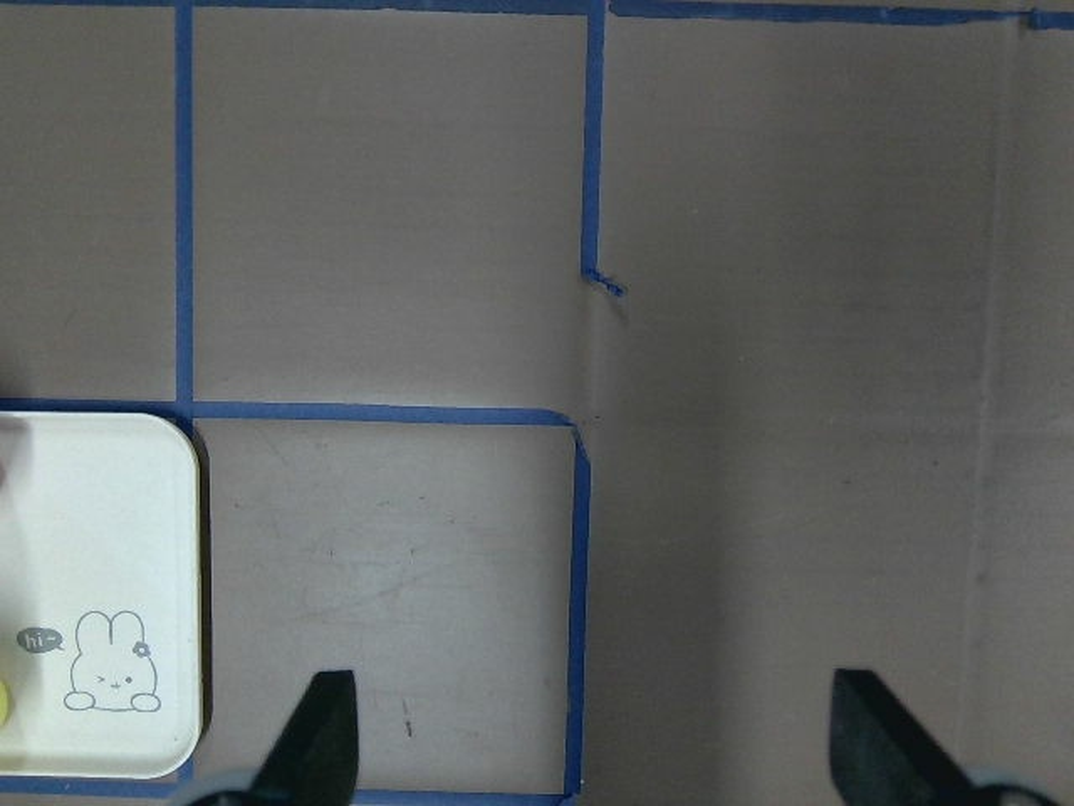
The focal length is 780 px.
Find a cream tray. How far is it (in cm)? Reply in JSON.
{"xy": [119, 502], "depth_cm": 47.0}
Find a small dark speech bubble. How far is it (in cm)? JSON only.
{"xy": [39, 637], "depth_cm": 47.6}
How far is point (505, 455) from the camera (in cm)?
47.0
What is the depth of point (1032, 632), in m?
0.477
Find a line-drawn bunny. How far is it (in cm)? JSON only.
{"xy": [113, 660], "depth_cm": 47.7}
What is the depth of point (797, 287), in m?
0.463
